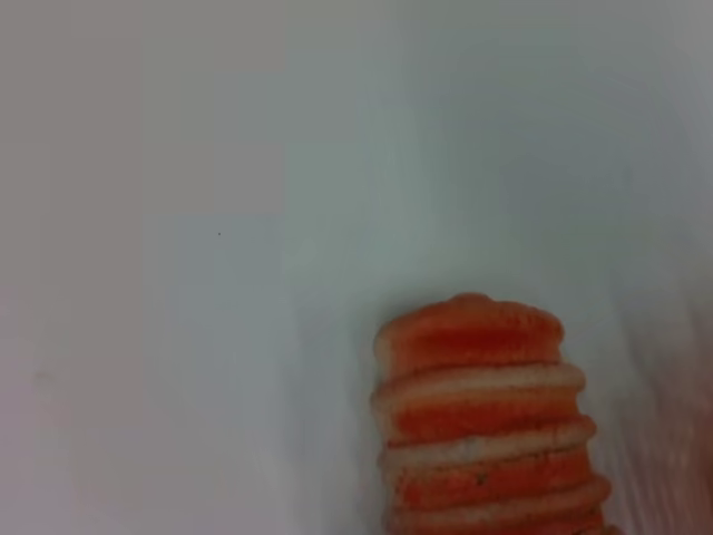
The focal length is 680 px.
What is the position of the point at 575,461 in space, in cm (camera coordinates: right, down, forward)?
(6.0, 5.1, 18.1)

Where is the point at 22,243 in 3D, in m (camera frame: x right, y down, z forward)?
(-0.091, -0.008, 0.191)

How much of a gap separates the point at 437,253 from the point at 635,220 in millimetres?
80

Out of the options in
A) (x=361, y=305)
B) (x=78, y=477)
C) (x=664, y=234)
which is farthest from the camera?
(x=664, y=234)

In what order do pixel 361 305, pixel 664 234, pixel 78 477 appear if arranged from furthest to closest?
pixel 664 234 → pixel 361 305 → pixel 78 477

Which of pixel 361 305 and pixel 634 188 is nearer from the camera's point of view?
pixel 361 305

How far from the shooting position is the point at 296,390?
0.658ft

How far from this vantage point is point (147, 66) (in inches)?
8.39

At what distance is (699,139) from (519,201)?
84mm

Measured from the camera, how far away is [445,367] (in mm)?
173

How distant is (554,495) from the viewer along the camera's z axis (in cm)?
17.4

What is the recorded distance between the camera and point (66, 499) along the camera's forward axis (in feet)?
0.58

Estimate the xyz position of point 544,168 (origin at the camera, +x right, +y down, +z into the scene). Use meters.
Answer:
(0.070, -0.036, 0.244)

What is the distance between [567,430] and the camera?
0.583 feet

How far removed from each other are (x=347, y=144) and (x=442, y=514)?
0.391ft

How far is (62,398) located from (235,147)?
0.09 m

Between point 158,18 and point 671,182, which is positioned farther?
point 671,182

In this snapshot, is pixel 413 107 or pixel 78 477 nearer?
pixel 78 477

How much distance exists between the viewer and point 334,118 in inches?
8.90

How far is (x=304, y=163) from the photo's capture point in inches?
8.63

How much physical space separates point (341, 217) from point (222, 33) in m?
0.07

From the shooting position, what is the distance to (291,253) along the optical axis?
0.690ft

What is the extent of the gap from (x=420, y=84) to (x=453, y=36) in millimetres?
25
